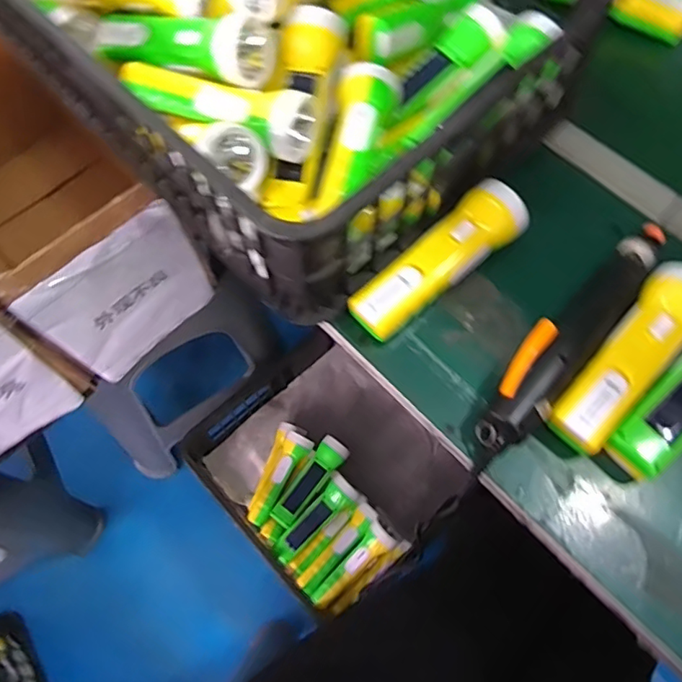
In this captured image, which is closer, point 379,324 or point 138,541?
point 379,324

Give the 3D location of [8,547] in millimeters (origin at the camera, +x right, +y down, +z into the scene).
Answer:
(-586, 364, 973)

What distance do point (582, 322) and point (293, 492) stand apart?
653 millimetres

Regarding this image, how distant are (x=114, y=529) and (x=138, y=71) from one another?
0.988 meters

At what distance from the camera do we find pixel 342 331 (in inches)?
18.81

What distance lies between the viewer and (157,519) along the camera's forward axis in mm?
1182

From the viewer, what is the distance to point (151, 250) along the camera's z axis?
615 millimetres

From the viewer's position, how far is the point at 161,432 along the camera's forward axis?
3.492ft

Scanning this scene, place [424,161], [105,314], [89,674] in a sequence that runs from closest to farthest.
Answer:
[424,161] → [105,314] → [89,674]

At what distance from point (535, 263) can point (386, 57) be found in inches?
9.24

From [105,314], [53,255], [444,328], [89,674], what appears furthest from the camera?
[89,674]

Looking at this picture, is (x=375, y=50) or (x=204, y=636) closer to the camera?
(x=375, y=50)

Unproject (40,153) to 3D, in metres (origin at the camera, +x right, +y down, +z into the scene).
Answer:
(-0.478, -0.298, 0.880)

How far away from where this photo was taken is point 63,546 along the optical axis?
108.0 cm

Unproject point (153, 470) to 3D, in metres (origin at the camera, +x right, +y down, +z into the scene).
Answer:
(-0.402, 0.277, 1.184)

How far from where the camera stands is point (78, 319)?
0.609m

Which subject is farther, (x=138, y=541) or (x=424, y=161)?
(x=138, y=541)

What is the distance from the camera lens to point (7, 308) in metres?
0.534

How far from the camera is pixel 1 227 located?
840mm

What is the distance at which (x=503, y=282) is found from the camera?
49.9 cm

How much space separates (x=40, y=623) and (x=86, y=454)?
0.334m

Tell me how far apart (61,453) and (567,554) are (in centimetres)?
107.7

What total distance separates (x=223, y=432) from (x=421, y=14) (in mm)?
791
